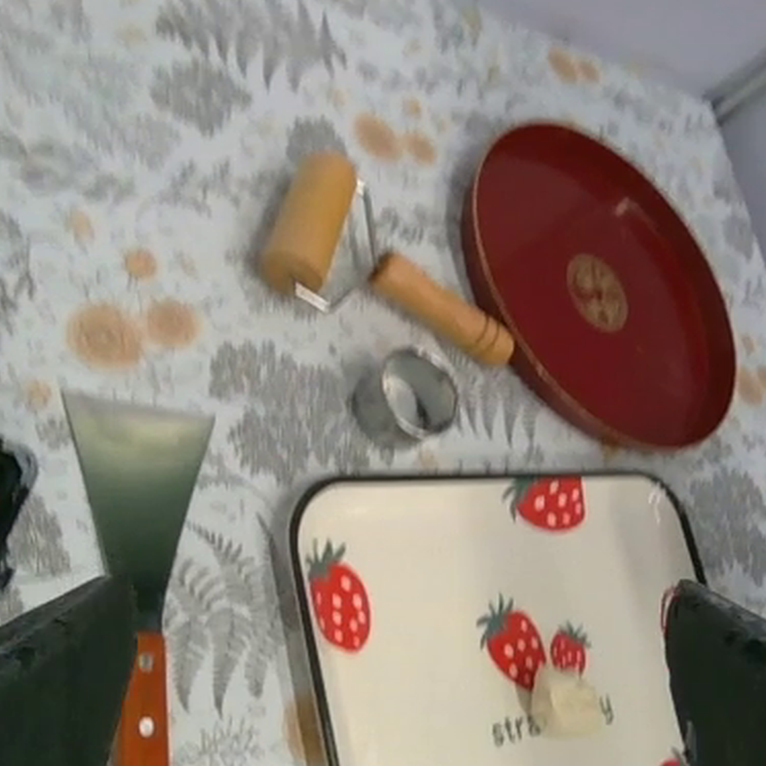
distance camera to the dough = 21.1 inches
width of the dough in scene = 1.7 inches
the tan wooden roller @ (403, 284) ↔ the reddish wooden handle @ (142, 732) distance = 12.7 inches
